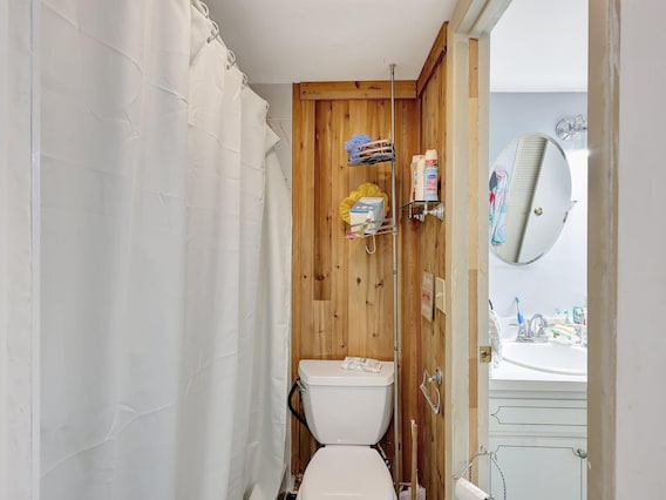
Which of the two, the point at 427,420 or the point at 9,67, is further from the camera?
the point at 427,420

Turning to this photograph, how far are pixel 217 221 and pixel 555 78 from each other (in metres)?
1.72

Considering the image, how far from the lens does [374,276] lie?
2.06m

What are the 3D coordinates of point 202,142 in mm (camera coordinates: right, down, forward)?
(-378, -311, 1111)

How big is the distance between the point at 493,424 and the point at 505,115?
150 cm

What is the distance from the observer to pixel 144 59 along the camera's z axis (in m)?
0.80

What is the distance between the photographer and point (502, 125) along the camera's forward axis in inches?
76.8

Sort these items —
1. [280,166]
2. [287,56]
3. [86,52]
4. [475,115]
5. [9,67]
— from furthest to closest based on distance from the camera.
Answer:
[280,166]
[287,56]
[475,115]
[86,52]
[9,67]

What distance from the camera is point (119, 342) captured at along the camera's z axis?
2.40ft

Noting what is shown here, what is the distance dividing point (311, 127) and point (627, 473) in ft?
6.35

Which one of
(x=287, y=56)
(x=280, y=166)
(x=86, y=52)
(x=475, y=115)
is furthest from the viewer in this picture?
(x=280, y=166)

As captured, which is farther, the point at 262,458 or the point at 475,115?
the point at 262,458

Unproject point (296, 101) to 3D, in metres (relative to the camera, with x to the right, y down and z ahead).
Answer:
(-0.20, -0.80, 2.06)

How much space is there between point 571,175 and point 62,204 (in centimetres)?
214

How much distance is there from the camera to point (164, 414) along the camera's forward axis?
2.78 feet

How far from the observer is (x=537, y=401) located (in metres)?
1.45

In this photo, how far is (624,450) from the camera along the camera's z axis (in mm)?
432

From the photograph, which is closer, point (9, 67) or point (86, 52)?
point (9, 67)

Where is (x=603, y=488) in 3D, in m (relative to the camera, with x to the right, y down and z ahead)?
(0.36, 0.32, 0.49)

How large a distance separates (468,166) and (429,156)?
0.76 ft

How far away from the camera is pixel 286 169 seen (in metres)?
2.06

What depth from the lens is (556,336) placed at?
5.91ft

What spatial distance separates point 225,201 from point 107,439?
764 mm
